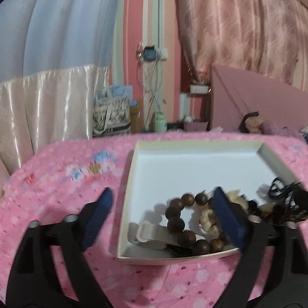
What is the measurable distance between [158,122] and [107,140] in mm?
774

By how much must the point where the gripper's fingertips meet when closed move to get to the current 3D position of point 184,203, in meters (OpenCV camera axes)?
(0.031, 0.031, 0.045)

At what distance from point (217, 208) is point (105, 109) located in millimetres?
703

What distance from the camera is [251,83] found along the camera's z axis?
0.920 m

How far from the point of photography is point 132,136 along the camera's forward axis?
390 millimetres

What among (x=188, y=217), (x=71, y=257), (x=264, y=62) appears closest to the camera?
(x=71, y=257)

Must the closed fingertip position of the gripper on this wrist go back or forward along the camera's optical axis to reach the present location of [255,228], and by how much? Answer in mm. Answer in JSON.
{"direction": "back", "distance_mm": 75}

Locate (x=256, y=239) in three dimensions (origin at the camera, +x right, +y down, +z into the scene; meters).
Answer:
(0.049, 0.042, 0.049)

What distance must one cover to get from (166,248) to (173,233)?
0.089 ft

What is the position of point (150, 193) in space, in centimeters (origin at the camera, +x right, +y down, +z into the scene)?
(-0.6, 6.4, 22.9)

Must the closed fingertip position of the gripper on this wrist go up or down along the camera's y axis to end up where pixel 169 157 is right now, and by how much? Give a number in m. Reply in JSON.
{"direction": "up", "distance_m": 0.026}

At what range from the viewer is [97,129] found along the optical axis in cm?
68.2

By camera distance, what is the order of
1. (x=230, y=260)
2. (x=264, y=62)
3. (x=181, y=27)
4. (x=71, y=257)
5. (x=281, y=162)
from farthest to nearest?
1. (x=264, y=62)
2. (x=181, y=27)
3. (x=281, y=162)
4. (x=230, y=260)
5. (x=71, y=257)

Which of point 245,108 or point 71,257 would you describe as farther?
point 245,108

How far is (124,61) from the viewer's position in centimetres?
91.3

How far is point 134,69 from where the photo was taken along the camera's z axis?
3.126 ft

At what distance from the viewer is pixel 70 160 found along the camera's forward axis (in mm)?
294

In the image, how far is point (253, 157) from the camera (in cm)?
30.0

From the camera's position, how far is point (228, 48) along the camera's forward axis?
0.829m

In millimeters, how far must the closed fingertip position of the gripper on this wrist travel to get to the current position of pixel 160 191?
106

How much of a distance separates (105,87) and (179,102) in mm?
594

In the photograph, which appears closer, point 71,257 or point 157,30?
point 71,257

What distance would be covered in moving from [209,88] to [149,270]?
45.77 inches

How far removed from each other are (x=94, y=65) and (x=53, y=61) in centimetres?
20.3

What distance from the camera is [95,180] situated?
0.247 metres

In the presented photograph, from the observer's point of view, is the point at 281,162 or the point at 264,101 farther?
the point at 264,101

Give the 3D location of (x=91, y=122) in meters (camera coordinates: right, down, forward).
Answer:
(-0.267, -0.134, 0.574)
